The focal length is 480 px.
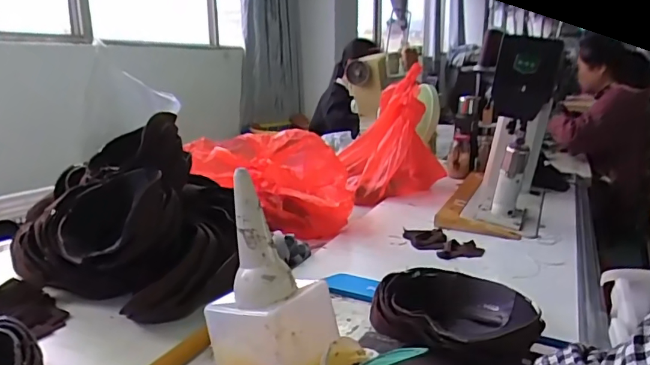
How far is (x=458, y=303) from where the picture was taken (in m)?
0.700

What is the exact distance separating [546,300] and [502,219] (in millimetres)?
336

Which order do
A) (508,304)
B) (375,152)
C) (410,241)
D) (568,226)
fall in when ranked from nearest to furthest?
(508,304)
(410,241)
(568,226)
(375,152)

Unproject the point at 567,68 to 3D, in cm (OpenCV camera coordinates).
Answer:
(56.5, -26.5, 112.1)

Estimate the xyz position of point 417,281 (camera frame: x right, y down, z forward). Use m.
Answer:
(0.141, 0.151, 0.734)

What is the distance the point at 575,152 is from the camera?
2.180 meters

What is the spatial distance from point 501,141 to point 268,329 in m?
1.219

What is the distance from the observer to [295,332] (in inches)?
20.36

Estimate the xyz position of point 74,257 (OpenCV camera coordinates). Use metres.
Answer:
(-0.375, 0.113, 0.721)

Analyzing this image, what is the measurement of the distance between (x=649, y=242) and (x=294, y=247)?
2.142 metres

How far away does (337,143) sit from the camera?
74.94 inches

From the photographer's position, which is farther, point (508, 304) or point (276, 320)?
point (508, 304)

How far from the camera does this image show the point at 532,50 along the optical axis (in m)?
1.077

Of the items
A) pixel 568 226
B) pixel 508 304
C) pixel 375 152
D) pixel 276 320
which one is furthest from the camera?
pixel 375 152

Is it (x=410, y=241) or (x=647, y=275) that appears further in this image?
(x=410, y=241)

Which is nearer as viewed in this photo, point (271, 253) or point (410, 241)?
point (271, 253)

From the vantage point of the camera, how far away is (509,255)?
1.052 meters

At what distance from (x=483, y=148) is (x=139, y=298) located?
1420mm

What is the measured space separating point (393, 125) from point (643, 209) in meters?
1.491

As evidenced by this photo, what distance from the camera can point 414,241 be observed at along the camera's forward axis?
3.578 feet

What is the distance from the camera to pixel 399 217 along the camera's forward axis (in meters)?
1.265

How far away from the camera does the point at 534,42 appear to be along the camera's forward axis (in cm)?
107.8

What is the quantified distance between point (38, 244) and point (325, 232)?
23.80 inches
